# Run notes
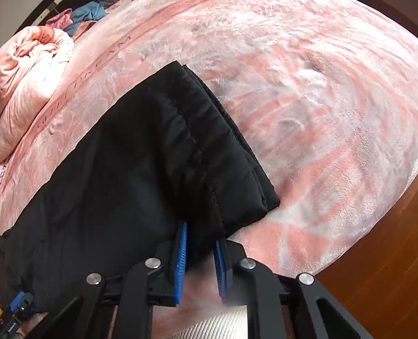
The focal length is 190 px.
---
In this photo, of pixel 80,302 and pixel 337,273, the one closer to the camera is pixel 80,302.
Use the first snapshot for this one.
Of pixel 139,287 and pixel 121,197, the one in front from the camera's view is pixel 139,287.
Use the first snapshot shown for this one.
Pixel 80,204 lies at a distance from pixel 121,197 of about 6 centimeters.
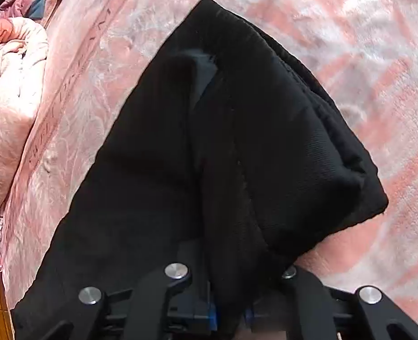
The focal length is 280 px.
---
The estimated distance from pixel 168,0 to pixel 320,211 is 29 centimeters.
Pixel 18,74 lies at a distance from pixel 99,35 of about 48 centimeters.
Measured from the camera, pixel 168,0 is 27 centimeters away.
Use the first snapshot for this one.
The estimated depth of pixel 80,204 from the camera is 16 centimeters.
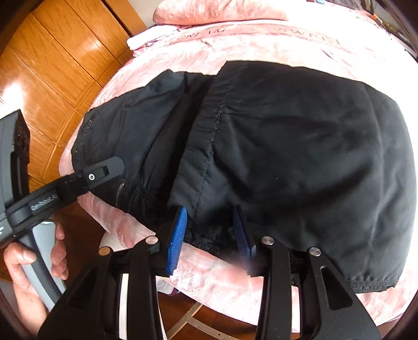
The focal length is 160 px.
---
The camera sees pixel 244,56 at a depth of 26 centimeters.
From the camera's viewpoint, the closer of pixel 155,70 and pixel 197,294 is pixel 197,294.
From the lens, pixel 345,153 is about 9 centimeters away.
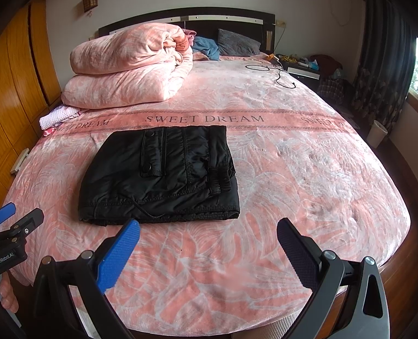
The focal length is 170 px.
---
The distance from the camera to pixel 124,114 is 59 centimeters.
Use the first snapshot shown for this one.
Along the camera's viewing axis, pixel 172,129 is 15 centimeters out.
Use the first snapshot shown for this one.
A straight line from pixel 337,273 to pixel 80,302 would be 15 centimeters long.
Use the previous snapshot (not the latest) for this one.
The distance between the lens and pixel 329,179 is 9 centimeters.
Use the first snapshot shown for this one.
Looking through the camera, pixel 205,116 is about 15 centimeters away.
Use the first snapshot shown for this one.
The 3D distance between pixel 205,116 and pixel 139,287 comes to 13 centimeters.
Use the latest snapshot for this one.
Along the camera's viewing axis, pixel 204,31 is 125 centimeters out.
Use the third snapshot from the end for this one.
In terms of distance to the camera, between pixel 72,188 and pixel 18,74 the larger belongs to pixel 18,74.
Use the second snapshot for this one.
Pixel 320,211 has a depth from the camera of 8 centimeters.
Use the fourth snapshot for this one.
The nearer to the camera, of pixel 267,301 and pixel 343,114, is pixel 267,301.
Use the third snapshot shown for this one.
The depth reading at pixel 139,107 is 22 centimeters.
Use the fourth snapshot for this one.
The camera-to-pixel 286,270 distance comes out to 23 centimeters.
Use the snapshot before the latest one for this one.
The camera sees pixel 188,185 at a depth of 13 centimeters.
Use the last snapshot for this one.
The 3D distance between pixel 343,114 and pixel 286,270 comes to 220 centimeters.
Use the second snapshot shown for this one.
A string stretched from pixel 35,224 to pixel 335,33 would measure 56 centimeters.
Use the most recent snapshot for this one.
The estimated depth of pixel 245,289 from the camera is 21 centimeters.
